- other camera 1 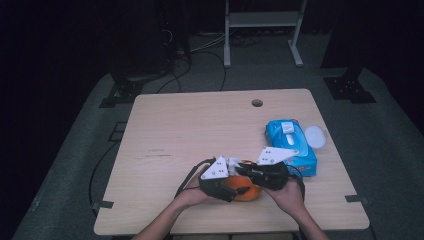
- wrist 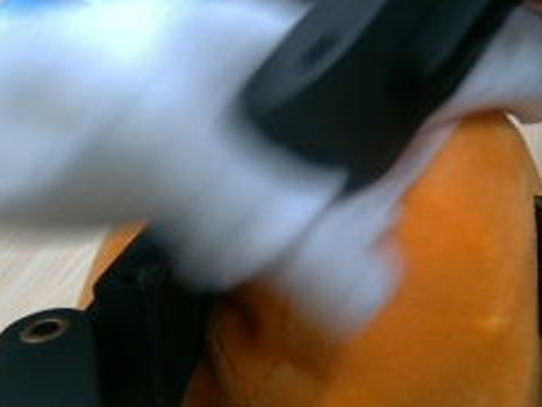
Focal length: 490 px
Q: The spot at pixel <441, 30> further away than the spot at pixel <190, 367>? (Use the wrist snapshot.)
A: No.
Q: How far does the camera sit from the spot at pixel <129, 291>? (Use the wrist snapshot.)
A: 66 mm.
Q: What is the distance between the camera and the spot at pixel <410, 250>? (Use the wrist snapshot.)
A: 72 mm.
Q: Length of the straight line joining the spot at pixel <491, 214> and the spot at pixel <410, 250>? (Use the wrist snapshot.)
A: 16 mm.
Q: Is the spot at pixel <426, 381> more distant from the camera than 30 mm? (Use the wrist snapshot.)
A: Yes.
